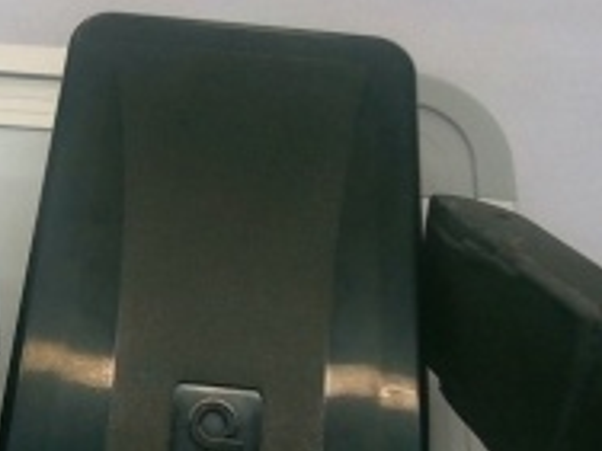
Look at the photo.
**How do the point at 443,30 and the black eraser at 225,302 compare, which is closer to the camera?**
The black eraser at 225,302.

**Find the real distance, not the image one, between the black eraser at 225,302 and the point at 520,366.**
3.3 centimetres.

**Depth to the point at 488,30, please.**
16.4 centimetres.

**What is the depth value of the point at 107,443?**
7.5 centimetres.

